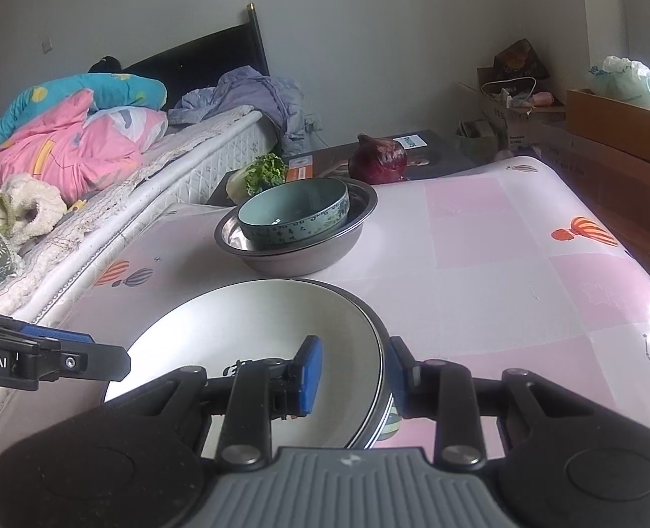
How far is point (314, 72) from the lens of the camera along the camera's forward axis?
1711mm

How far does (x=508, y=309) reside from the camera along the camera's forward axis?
258mm

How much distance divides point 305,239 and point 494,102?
1.543m

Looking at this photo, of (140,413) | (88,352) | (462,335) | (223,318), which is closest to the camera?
(140,413)

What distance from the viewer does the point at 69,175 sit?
2.345 ft

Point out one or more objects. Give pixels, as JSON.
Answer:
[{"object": "shallow steel plate", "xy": [379, 387]}]

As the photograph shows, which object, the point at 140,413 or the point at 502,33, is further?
the point at 502,33

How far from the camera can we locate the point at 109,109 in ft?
3.577

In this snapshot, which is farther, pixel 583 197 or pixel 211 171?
pixel 211 171

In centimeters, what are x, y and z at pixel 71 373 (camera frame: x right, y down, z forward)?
(-12.4, 5.3, 14.6)

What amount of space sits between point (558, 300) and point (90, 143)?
1.052m

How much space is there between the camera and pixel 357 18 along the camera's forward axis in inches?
60.34

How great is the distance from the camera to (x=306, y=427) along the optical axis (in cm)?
20.3

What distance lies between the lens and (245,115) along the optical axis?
1332 millimetres

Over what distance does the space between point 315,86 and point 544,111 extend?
1.101 meters

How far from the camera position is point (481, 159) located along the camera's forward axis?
150.7 cm

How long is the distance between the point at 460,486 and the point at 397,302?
254mm

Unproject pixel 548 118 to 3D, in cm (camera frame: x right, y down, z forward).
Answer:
(91.6, -60.6, 126.9)
